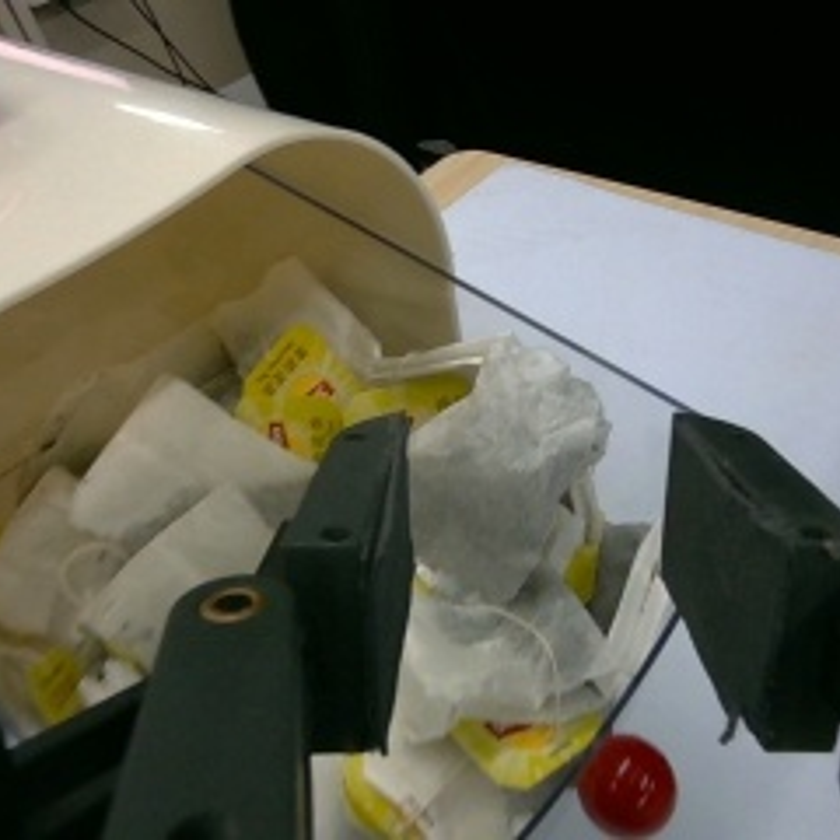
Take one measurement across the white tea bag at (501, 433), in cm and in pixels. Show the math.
True span ~ 4.6 cm
Edge pixels: (430, 565), (546, 353)
Apparent span = sqrt((546 - 430)**2 + (565 - 353)**2) = 242 px
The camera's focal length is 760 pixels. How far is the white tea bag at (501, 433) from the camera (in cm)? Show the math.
Distance = focal length * true span / apparent span = 760 * 4.6 / 242 = 14.4 cm
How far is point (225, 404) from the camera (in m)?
0.20
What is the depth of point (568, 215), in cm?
48.8
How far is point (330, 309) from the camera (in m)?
0.20
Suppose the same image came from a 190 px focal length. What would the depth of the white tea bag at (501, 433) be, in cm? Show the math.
Distance = focal length * true span / apparent span = 190 * 4.6 / 242 = 3.6 cm
